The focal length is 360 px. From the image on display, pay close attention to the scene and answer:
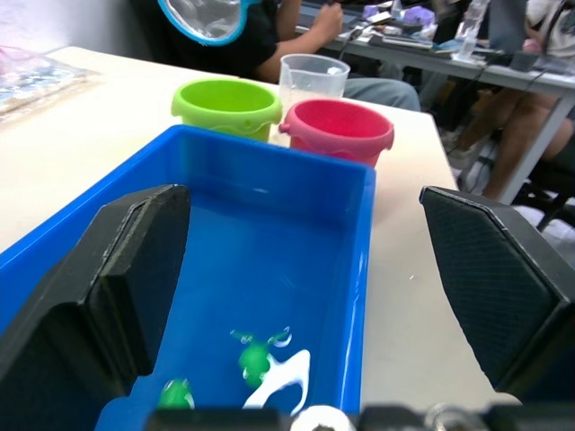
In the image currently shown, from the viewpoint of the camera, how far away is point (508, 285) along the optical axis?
66 millimetres

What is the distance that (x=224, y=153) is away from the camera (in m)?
0.334

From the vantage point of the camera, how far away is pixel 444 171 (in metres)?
0.509

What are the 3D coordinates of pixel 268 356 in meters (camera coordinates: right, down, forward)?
(-0.011, 0.087, 0.216)

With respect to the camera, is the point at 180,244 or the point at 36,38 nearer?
the point at 180,244

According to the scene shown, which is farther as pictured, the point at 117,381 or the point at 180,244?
the point at 180,244

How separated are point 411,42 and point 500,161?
61.4cm

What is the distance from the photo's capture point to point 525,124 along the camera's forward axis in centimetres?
131.1

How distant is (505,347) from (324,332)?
17.5 centimetres

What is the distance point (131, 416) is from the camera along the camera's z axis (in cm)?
18.1

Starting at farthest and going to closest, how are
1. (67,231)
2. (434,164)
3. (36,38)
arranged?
(36,38) > (434,164) > (67,231)

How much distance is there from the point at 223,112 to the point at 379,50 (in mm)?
1035

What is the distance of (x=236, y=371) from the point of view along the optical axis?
20.8cm

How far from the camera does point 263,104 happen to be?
40.8 centimetres

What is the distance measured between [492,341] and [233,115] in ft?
1.008

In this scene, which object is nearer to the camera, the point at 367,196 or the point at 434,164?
the point at 367,196

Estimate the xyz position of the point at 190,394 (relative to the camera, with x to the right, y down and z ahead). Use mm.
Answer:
(-52, 99, 193)

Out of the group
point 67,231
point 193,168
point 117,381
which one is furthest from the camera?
point 193,168

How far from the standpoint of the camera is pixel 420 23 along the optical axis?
4.387ft

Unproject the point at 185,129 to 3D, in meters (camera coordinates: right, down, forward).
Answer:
(-0.093, -0.079, 0.329)

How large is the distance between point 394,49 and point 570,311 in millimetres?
1294

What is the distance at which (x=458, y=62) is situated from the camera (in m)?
1.142

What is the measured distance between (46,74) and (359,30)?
3.428ft
